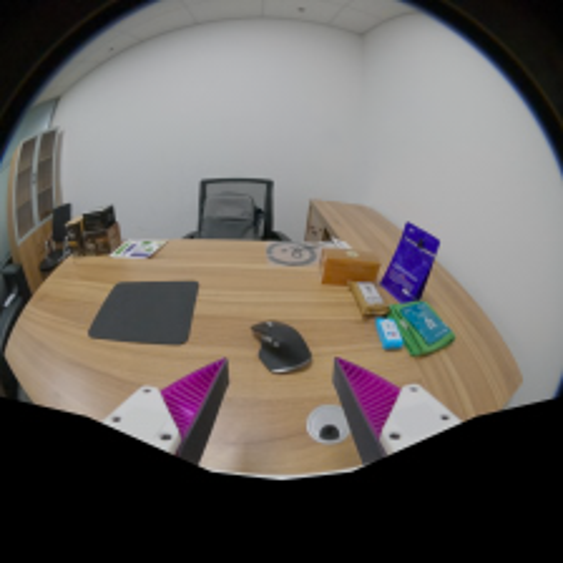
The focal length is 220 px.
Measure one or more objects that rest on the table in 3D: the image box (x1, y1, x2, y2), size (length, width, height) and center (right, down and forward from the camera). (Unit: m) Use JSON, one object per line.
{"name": "black computer mouse", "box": [251, 322, 312, 374], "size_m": [0.101, 0.071, 0.040], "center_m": [-0.003, 0.110, 0.366]}

